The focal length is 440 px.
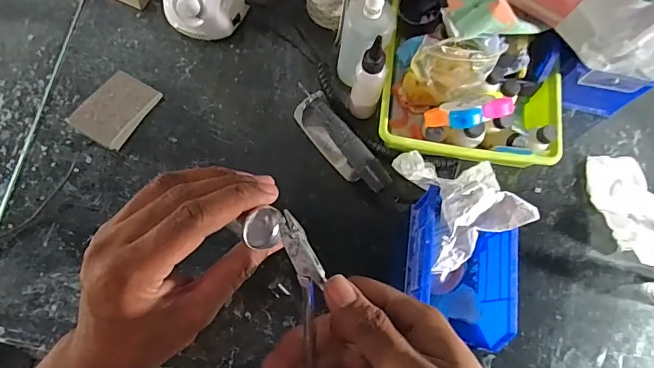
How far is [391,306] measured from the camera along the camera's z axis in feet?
0.771

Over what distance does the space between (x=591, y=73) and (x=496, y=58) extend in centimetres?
13.7

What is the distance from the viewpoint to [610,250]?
0.577 meters

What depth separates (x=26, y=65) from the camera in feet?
1.985

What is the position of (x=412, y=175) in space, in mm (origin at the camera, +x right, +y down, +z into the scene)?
(103, -9, 538)

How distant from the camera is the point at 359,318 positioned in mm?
220

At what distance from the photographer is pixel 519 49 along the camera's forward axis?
569 millimetres

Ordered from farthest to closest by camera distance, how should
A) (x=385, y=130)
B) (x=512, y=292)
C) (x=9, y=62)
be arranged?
(x=9, y=62) > (x=385, y=130) > (x=512, y=292)

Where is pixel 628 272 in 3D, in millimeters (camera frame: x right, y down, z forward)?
(384, 113, 573)

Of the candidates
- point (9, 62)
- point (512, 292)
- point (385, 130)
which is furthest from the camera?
point (9, 62)

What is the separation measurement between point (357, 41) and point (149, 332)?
413 millimetres

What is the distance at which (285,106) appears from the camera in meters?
0.612

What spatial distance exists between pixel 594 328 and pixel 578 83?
0.308 m

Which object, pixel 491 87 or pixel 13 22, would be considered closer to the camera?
pixel 491 87

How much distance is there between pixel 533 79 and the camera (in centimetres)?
59.0

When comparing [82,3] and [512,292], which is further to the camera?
[82,3]

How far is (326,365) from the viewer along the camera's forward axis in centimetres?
25.8

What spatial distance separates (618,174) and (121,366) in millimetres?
632

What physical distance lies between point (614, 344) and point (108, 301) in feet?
1.897

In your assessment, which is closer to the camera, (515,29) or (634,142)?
(515,29)

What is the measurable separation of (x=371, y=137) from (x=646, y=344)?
421 millimetres

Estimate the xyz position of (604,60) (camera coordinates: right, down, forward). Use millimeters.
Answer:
(326, -144, 535)

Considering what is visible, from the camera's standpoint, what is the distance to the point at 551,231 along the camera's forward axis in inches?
23.01
